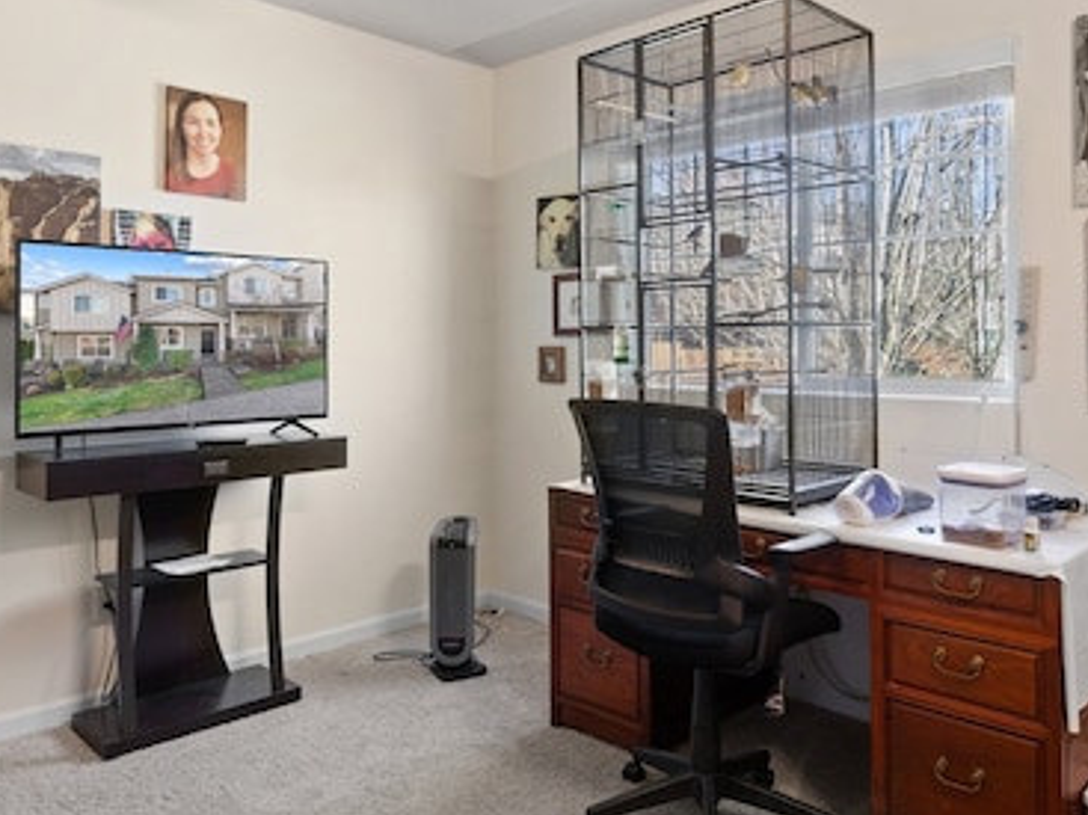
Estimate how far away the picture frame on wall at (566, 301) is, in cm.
412.1
